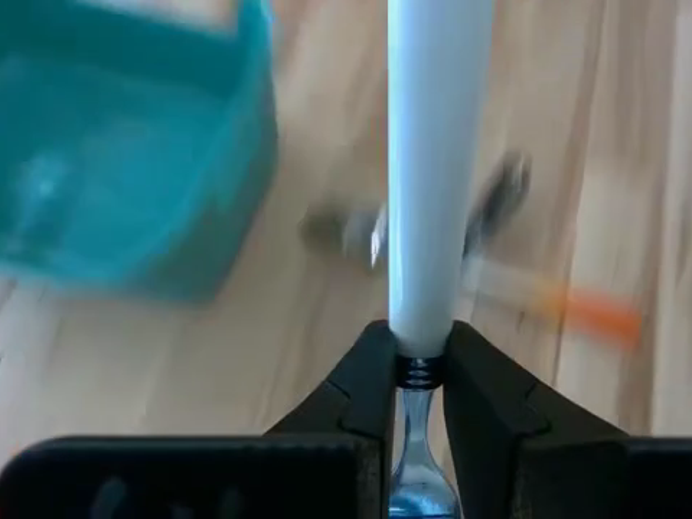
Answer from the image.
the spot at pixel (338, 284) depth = 0.23 m
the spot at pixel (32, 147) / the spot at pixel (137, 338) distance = 0.13 m
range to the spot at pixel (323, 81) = 0.28 m
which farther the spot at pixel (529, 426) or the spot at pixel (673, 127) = the spot at pixel (673, 127)
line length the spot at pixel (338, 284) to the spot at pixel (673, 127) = 0.21 m
